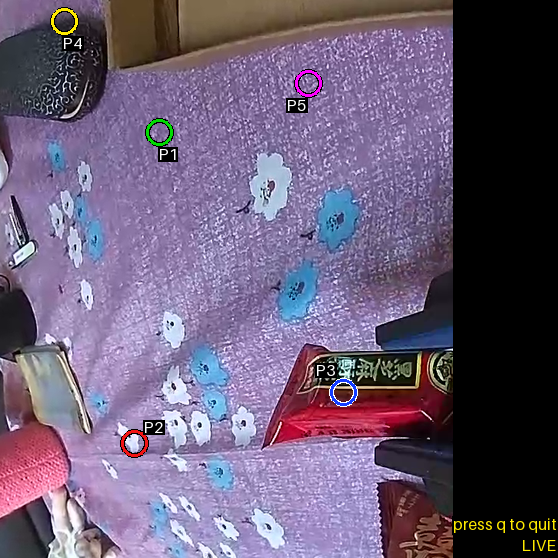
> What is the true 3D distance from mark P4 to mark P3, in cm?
30.0cm
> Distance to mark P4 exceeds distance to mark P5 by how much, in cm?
10.2cm
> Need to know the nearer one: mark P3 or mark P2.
mark P3
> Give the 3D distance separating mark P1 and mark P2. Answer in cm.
21.6cm
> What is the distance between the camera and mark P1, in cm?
23.8cm
